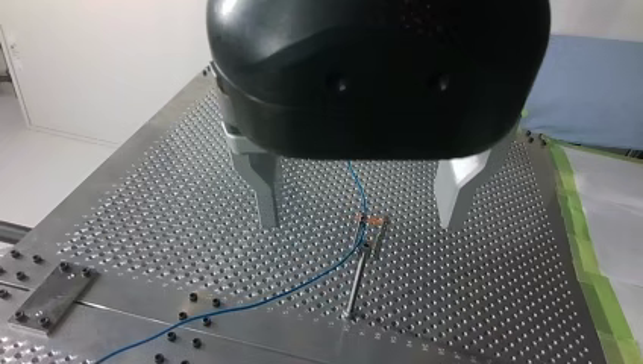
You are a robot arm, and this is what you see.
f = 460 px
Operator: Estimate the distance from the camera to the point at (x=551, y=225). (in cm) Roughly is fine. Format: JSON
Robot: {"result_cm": 81}
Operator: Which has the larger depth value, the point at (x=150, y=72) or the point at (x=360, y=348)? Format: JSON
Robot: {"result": "point at (x=150, y=72)"}
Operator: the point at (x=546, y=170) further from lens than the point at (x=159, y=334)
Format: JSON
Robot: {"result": true}
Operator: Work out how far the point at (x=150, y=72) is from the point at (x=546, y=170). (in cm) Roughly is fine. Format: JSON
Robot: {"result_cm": 141}
